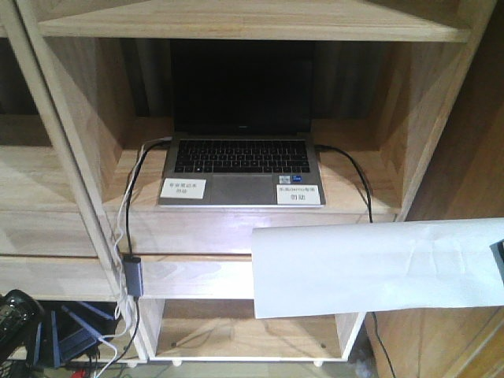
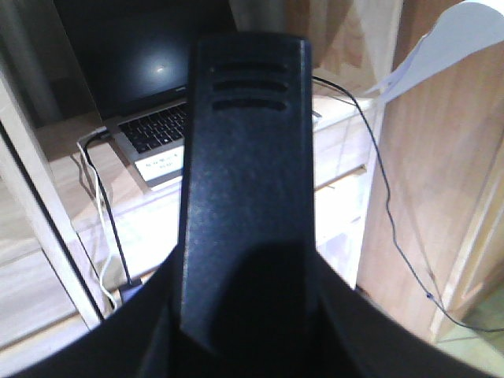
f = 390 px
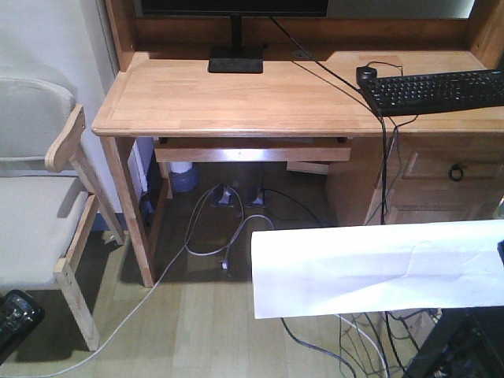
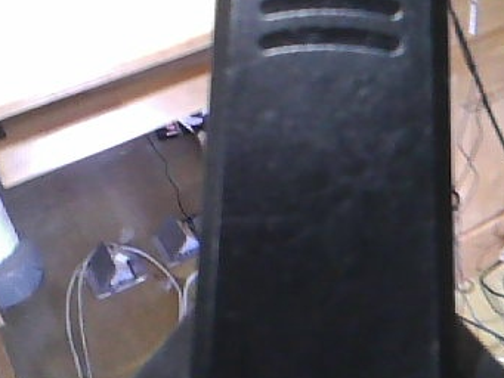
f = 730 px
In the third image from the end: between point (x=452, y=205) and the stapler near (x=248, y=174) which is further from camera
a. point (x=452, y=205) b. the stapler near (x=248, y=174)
a. point (x=452, y=205)
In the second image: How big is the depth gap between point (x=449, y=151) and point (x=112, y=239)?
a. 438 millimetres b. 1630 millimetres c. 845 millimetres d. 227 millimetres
d. 227 millimetres
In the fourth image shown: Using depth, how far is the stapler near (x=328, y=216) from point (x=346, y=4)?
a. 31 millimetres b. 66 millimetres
a. 31 millimetres
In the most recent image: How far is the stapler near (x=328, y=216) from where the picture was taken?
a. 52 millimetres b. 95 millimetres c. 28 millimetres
b. 95 millimetres
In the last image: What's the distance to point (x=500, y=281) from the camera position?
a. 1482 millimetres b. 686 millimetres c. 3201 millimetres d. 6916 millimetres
a. 1482 millimetres
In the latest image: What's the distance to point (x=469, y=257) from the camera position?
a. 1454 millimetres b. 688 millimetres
a. 1454 millimetres
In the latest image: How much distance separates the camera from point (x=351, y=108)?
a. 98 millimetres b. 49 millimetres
a. 98 millimetres
